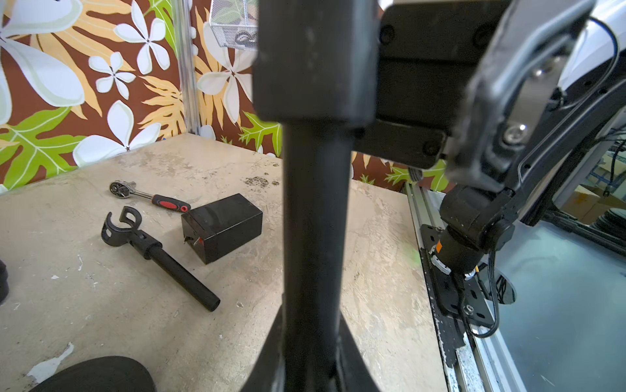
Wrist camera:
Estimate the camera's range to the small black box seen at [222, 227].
31.5 cm
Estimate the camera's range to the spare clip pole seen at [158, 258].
28.3 cm
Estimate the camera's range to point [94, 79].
48.3 cm
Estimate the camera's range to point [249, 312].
27.2 cm
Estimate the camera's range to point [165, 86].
65.1 cm
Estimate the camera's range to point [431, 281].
36.4 cm
